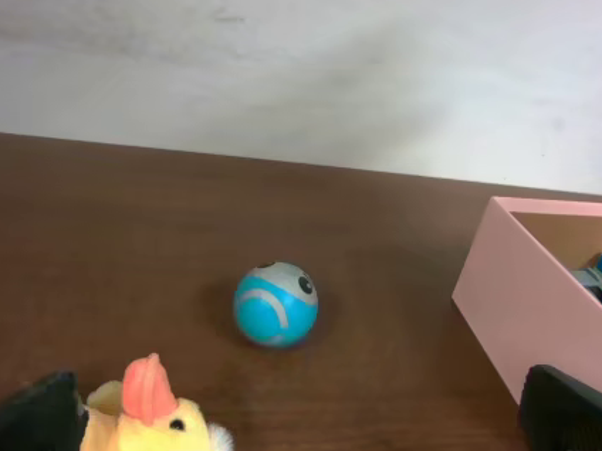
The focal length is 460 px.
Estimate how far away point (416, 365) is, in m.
0.336
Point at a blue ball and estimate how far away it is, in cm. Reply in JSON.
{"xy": [274, 305], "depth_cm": 29.7}
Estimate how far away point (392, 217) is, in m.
0.527
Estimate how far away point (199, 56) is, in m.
0.549
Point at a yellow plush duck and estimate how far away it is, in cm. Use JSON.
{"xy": [152, 443], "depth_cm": 20.7}
